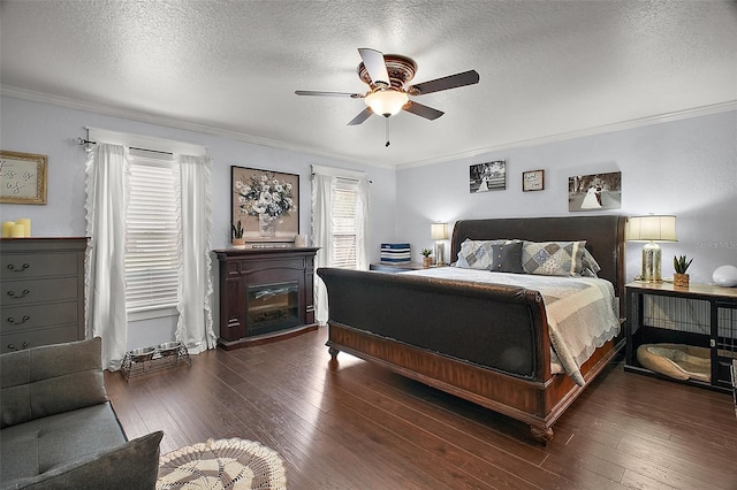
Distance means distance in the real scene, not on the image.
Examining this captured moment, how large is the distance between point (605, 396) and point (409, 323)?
1.68 meters

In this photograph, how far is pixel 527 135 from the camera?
4441mm

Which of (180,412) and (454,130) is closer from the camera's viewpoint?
(180,412)

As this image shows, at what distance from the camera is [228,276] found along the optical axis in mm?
4156

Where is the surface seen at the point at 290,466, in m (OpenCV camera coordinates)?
(-0.44, 1.26, 2.03)

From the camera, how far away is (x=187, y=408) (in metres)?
2.71

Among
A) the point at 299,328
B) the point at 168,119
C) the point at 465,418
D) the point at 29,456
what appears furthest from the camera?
the point at 299,328

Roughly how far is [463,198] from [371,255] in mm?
1782

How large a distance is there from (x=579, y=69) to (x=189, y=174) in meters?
3.86

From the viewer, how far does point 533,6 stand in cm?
197

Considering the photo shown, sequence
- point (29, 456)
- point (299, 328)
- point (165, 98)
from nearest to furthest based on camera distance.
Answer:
point (29, 456) → point (165, 98) → point (299, 328)

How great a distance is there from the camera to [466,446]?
220 centimetres

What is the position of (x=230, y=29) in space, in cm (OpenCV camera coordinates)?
(-84, -132, 218)

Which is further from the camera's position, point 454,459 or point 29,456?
point 454,459

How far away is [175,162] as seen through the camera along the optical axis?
3.93 metres

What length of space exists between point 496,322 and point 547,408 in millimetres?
585

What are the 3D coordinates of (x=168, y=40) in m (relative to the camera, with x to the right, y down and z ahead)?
(-1.28, -1.31, 2.29)

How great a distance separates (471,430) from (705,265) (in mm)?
3065

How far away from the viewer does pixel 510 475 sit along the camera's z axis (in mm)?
1938

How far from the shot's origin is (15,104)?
307 cm

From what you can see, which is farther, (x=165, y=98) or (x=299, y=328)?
(x=299, y=328)

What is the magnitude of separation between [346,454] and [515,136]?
159 inches

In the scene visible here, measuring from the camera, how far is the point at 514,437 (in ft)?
7.54
